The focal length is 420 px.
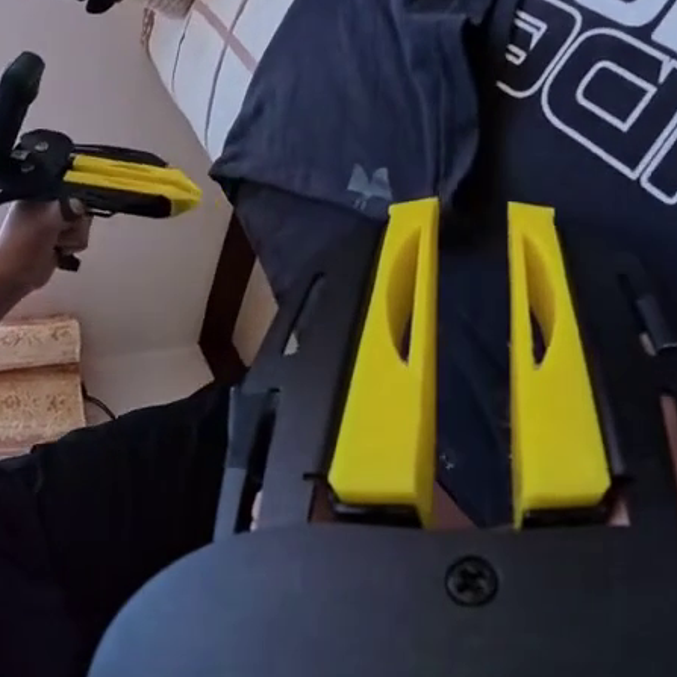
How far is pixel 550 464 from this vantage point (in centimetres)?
6.1

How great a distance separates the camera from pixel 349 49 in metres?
0.216

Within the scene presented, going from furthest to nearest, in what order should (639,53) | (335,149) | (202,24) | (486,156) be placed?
(202,24) → (335,149) → (486,156) → (639,53)

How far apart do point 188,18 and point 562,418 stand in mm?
670

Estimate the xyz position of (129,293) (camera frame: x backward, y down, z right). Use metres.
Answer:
(-1.481, -0.132, -0.756)

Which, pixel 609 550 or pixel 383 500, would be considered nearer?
pixel 609 550

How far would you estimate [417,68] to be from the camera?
0.560ft

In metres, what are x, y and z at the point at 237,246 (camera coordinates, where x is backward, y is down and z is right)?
(-1.462, -0.302, -0.359)

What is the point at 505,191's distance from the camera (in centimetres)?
15.6

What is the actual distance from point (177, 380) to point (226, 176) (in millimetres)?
1551

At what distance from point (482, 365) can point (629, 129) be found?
0.382 feet

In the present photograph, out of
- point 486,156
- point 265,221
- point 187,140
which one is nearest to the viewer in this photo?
point 486,156

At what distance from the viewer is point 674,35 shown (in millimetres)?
89

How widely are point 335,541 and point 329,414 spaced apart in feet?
0.081

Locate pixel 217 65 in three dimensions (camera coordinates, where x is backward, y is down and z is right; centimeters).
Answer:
(-39.0, -27.0, -14.6)

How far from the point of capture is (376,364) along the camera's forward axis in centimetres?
8.1

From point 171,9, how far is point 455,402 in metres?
0.643

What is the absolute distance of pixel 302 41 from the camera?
0.252 m

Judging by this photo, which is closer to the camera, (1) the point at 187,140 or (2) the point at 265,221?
(2) the point at 265,221

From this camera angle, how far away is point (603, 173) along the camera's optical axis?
0.123 metres

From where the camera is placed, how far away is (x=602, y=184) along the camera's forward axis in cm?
12.4

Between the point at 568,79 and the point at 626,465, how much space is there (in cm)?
14.7

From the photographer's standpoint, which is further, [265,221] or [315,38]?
[265,221]
